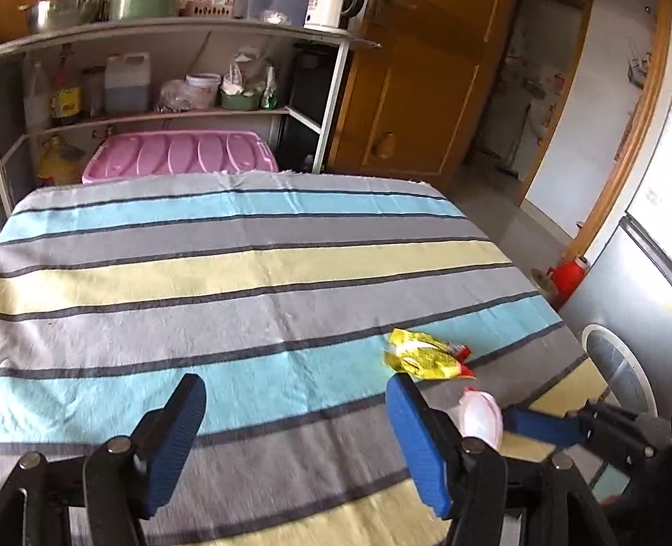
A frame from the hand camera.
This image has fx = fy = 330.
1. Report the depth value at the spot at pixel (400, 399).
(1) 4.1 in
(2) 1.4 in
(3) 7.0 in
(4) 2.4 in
1
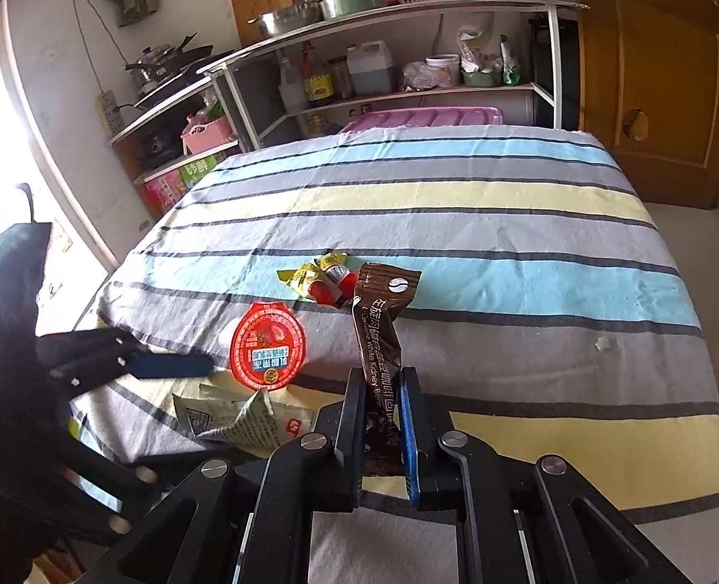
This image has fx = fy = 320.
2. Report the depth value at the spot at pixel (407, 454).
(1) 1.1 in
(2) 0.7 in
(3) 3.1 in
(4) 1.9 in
3
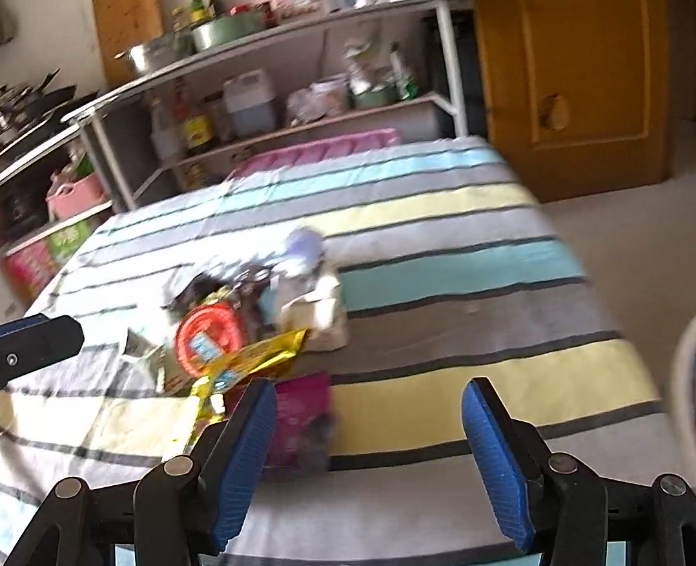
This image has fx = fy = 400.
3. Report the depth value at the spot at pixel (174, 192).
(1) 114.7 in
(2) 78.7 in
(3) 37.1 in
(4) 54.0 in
4
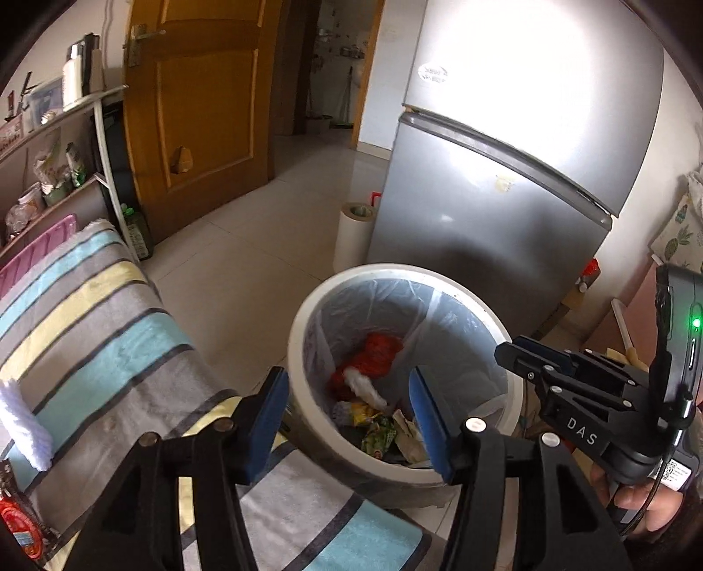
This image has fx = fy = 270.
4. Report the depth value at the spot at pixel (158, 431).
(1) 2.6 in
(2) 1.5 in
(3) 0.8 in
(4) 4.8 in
4
